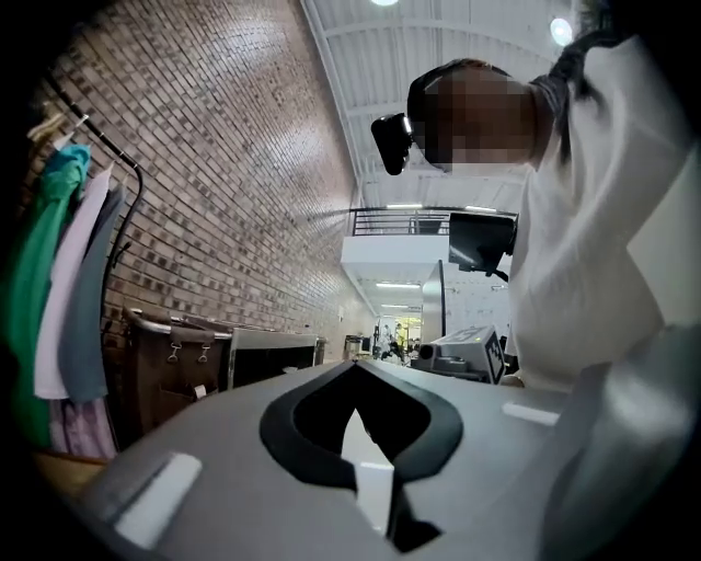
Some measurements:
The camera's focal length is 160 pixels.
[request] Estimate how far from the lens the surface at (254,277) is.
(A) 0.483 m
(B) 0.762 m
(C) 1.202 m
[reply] C
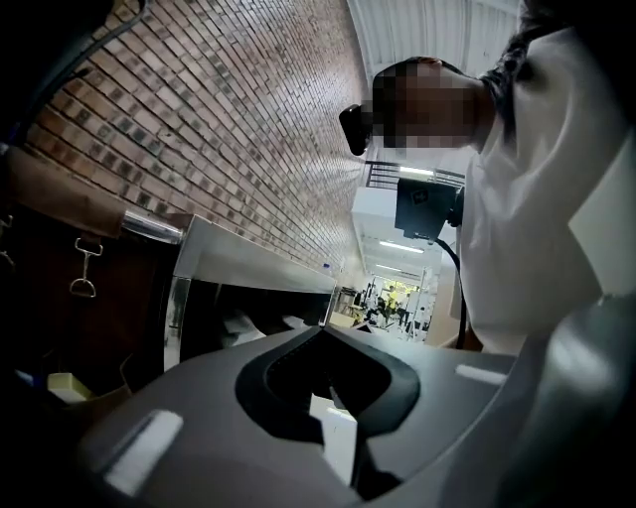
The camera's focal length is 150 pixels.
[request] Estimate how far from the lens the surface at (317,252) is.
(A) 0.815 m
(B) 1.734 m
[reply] B
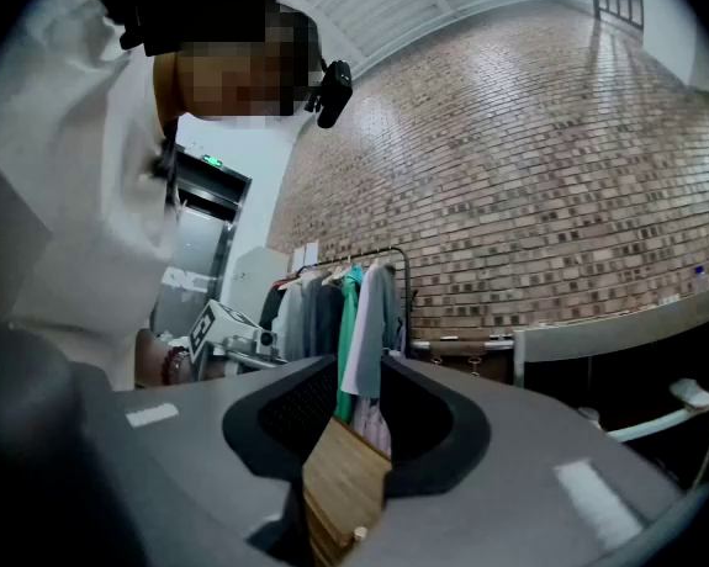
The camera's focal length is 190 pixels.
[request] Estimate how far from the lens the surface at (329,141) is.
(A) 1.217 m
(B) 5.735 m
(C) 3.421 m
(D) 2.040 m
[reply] D
